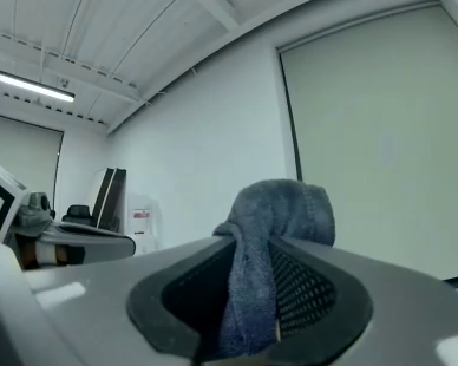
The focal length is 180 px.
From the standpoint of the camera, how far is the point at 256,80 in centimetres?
121.2

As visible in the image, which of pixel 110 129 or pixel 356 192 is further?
pixel 110 129

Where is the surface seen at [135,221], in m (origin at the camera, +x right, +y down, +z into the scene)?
(-0.992, 0.423, 1.825)

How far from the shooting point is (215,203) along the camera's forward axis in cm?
142.3

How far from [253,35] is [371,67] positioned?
1.057 metres

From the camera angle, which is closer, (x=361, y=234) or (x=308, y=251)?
(x=308, y=251)

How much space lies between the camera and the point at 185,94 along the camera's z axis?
1786 millimetres

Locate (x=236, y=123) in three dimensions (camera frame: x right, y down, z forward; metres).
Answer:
(0.054, -0.462, 1.321)

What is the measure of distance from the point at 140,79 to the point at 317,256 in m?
2.734

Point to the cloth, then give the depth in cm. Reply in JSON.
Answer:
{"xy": [268, 228], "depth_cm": 11.0}

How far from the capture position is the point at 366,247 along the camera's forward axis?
0.838m

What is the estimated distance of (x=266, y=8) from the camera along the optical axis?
0.939 m

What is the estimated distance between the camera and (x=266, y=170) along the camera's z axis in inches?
45.29

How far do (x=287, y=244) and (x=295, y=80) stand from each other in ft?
4.599

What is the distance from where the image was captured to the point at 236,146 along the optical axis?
1.312 metres

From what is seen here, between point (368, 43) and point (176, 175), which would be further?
point (176, 175)

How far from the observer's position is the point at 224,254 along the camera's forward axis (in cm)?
10.0

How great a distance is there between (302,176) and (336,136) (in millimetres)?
347
